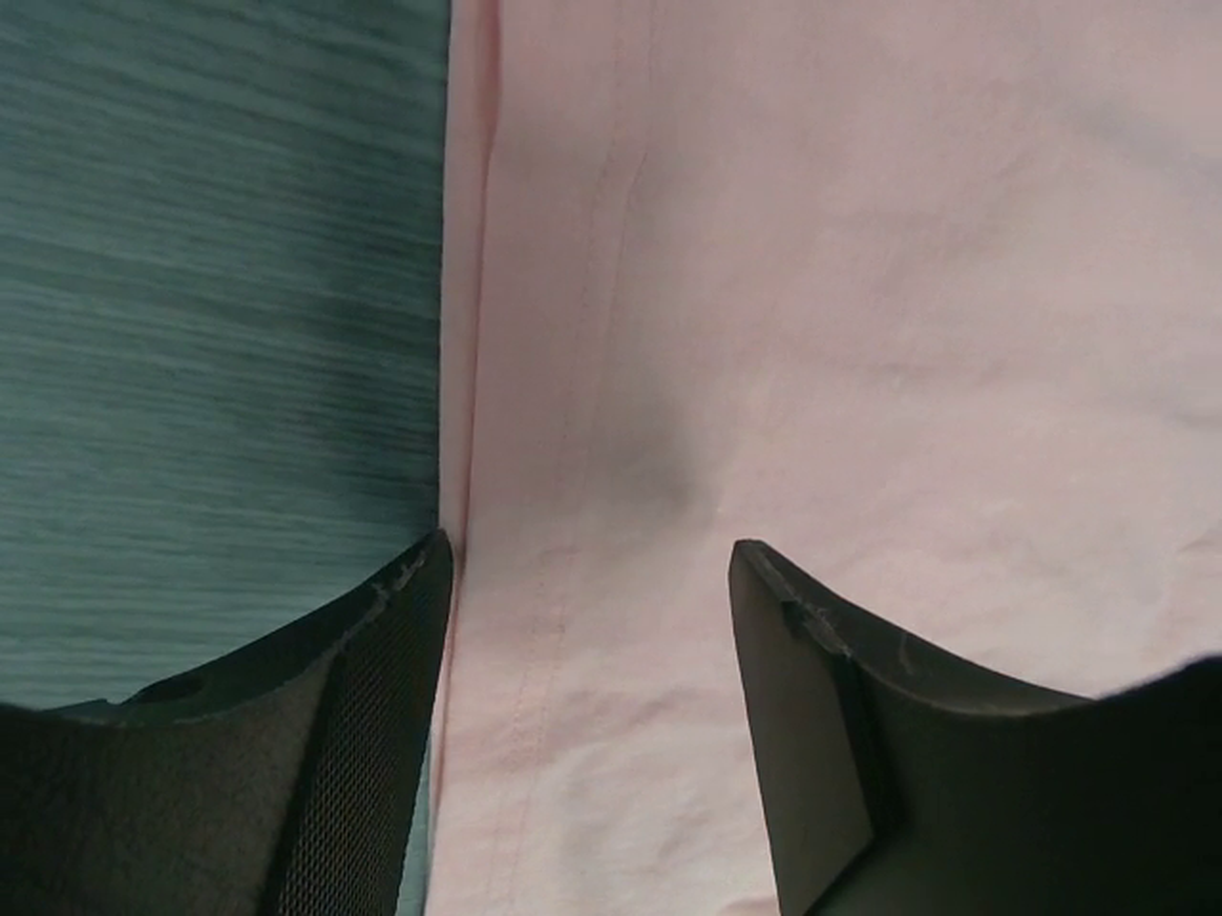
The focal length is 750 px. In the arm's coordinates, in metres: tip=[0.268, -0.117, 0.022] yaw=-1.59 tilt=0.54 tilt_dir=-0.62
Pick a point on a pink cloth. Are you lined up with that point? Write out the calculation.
Pink cloth: pixel (846, 285)
Where the gripper would land: (579, 525)
Offset right in the image: about 0.058 m
Offset up in the image: about 0.047 m
Image right, in the arm's axes = (cos(yaw), sin(yaw)) = (cos(-1.59), sin(-1.59)) = (-0.019, -1.000)
Image up, in the arm's axes = (-sin(yaw), cos(yaw)) = (1.000, -0.019)
Move = offset right * image right + offset up * image up = 0.058 * (-0.019, -1.000) + 0.047 * (1.000, -0.019) = (0.046, -0.059) m
New position = tip + move = (0.268, -0.117) + (0.046, -0.059) = (0.314, -0.176) m
Length of the move = sqrt(0.046^2 + (-0.059)^2) = 0.075 m
Lined up (within 0.02 m)? 0.075 >= 0.02, so no
